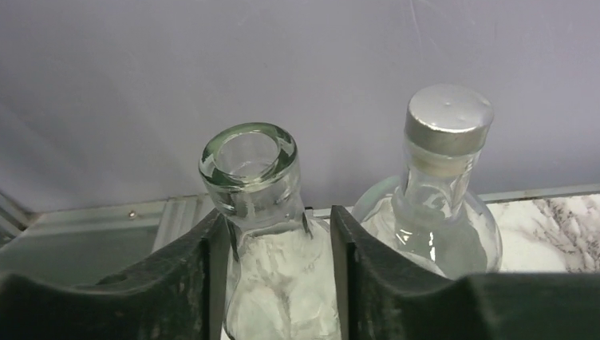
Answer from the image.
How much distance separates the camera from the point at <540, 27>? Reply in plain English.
In camera coordinates, the point at <540, 27> has a depth of 282mm.
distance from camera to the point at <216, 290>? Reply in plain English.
The camera depth at the point at <216, 290> is 102mm.
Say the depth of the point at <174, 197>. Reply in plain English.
Relative to the camera, the point at <174, 197> sits at a depth of 438mm.
